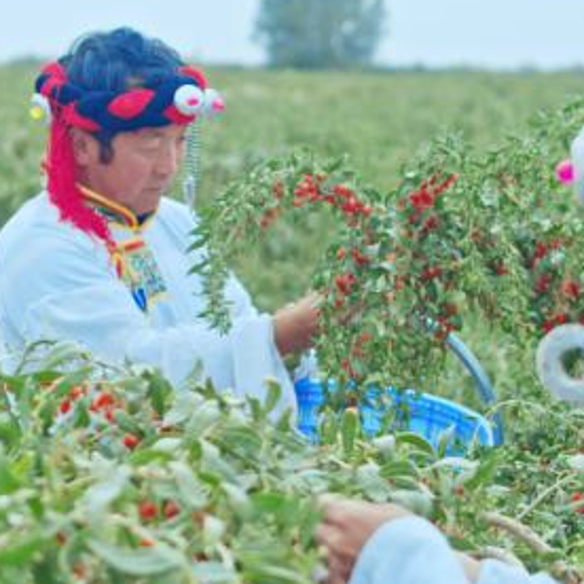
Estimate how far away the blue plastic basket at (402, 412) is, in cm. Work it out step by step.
Edge pixels: (297, 407), (495, 430)
Real size ≈ 35.7 cm
Size in pixels = sqrt((495 - 297)^2 + (430 - 407)^2) = 199 px
Focal length ≈ 1660 px
Depth = focal length * real size / size in pixels = 1660 * 35.7 / 199 = 297.8 cm
